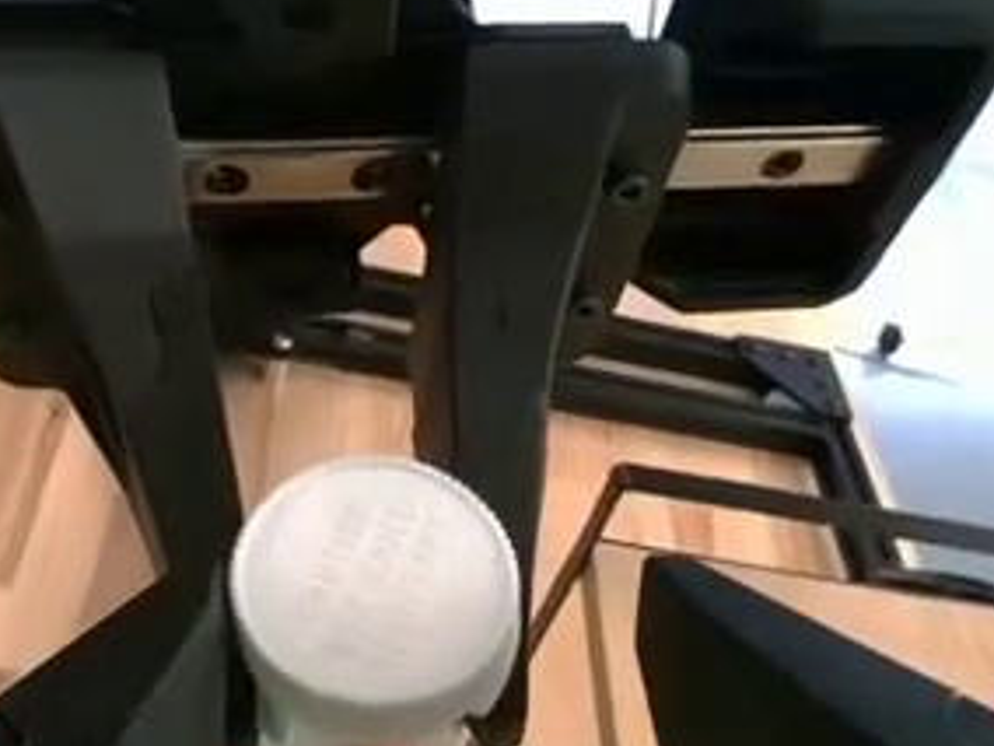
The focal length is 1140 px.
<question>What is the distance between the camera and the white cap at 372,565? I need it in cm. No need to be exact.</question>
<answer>10</answer>
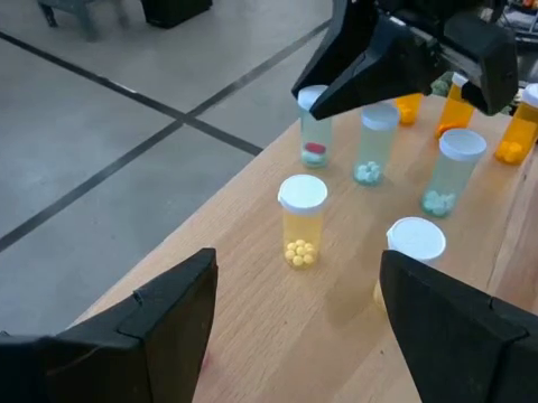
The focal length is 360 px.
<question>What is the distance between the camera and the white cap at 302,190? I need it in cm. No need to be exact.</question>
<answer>20</answer>
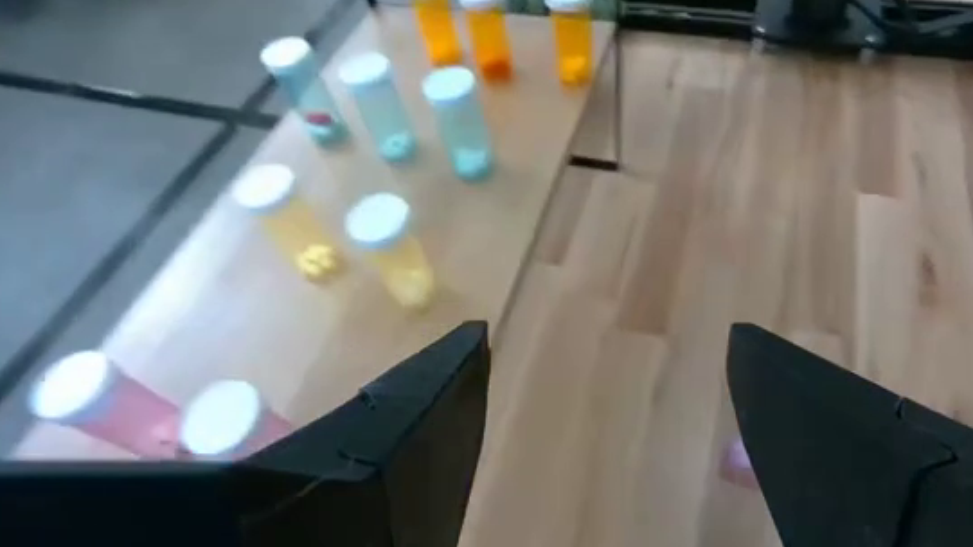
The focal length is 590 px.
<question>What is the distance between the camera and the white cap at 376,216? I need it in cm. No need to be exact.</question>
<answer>25</answer>
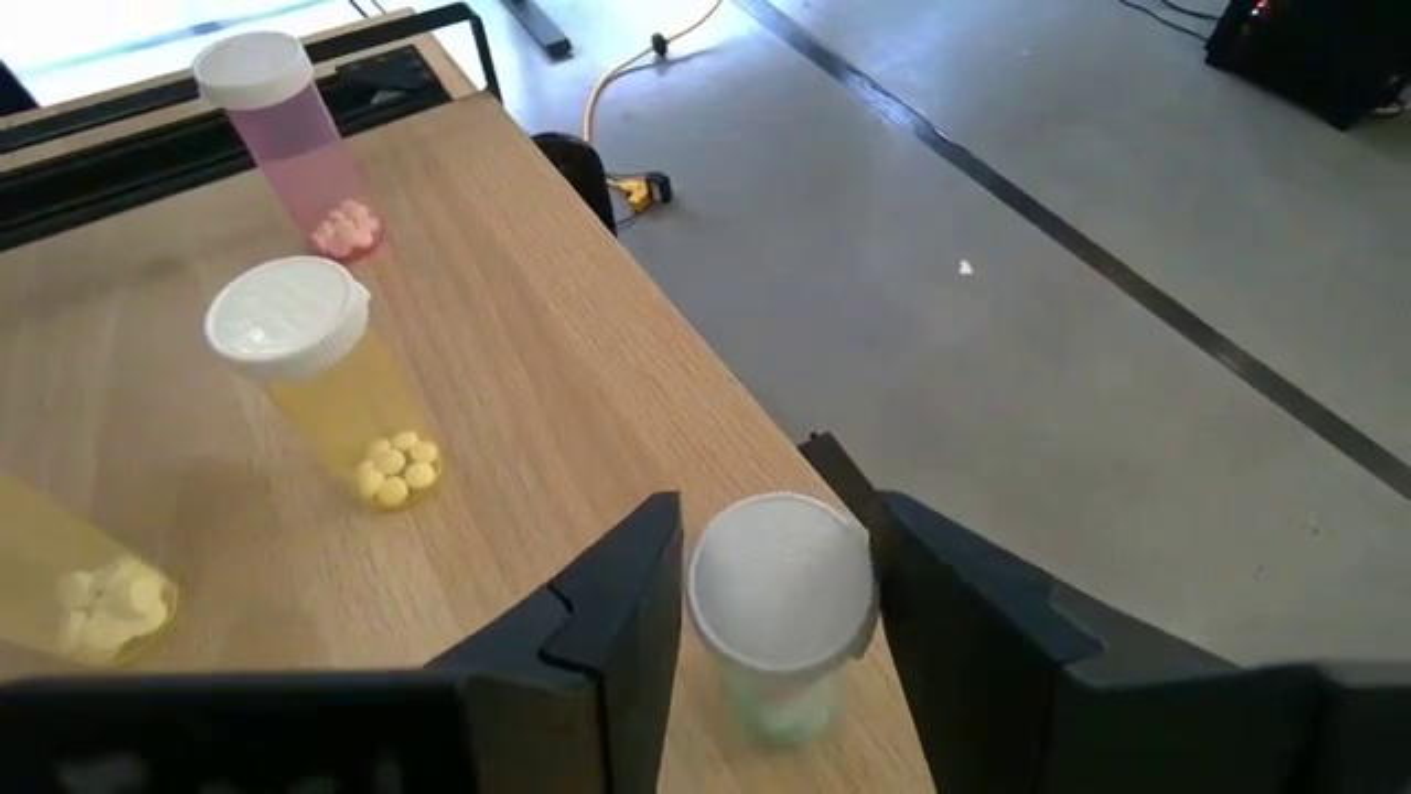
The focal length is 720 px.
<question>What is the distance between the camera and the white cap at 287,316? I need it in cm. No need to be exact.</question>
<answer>13</answer>
